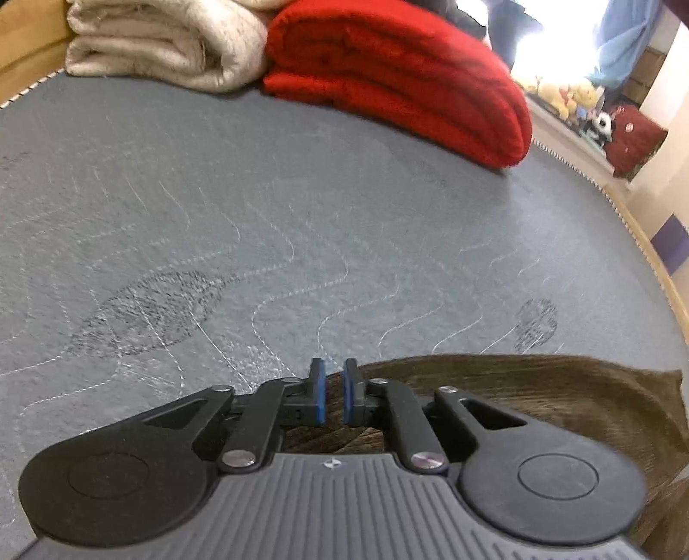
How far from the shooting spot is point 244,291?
0.273 m

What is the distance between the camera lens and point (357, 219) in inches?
14.83

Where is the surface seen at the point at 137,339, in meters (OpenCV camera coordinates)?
(-0.155, 0.041, 0.216)

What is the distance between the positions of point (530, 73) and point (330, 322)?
1629 mm

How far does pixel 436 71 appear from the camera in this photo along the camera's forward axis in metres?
0.463

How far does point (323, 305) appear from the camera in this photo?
28.8 cm

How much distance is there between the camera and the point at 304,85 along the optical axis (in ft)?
1.746

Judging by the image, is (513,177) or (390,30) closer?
(390,30)

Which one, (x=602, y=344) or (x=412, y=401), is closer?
(x=412, y=401)

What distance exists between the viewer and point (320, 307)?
0.286 metres

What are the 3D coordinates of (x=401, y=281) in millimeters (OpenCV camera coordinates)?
(69, -6, 336)

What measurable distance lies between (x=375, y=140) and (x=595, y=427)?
57.0 cm

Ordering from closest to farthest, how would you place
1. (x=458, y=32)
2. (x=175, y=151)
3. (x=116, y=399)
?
(x=116, y=399) < (x=175, y=151) < (x=458, y=32)

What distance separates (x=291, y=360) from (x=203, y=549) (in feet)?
0.700

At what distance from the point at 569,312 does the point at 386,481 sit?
49.9 cm

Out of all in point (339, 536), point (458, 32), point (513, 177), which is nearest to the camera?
point (339, 536)

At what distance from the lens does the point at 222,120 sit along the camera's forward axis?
449 millimetres

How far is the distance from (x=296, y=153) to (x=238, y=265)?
22.9 centimetres

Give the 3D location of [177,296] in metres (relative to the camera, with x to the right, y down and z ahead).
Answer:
(-0.134, 0.007, 0.251)

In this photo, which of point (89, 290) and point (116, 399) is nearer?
point (116, 399)

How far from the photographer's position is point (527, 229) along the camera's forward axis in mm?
520

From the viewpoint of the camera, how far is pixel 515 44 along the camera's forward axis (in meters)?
0.560

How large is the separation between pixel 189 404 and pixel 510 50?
0.965 metres
